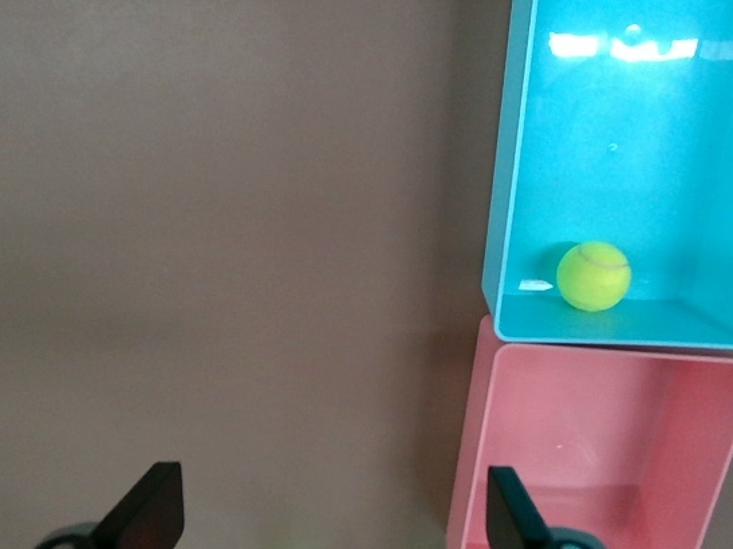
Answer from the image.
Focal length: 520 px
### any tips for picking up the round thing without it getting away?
grip it around the middle, gently but firmly, so it doesn't roll

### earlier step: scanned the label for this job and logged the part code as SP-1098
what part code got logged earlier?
SP-1098

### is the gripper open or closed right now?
it's open

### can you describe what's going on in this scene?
a blue bin and a pink bin sit next to each other on the right, on a plain brownish-grey surface. there's a yellow-green tennis ball inside the blue bin, and the pink one looks empty as far as can be seen. two black gripper fingers show at the bottom edge, with nothing held between them.

### Estimate depth: pixel (32, 356). I need it in centimetres. No need to be exact.
56 centimeters

### Which is nearest the camera out of pixel (86, 504) and the blue bin at (507, 166)?
the blue bin at (507, 166)

